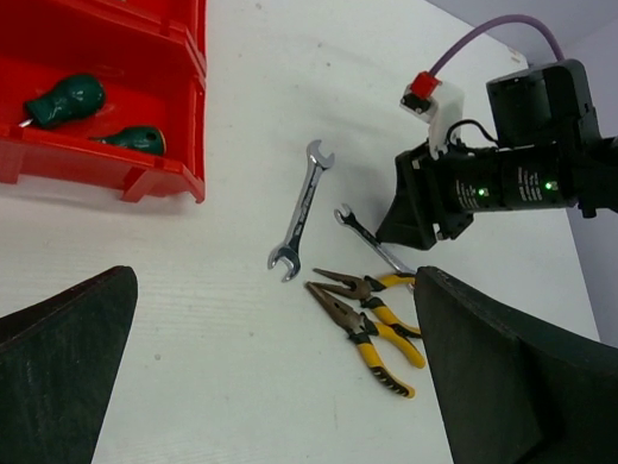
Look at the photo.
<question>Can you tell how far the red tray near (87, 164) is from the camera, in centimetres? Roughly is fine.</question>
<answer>32 centimetres</answer>
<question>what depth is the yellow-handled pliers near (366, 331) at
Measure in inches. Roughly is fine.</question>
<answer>19 inches</answer>
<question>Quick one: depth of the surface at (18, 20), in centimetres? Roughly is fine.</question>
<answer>31 centimetres</answer>
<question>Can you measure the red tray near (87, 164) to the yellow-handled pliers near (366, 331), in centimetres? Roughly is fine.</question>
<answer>30 centimetres</answer>
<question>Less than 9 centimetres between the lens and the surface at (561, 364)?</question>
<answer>yes</answer>
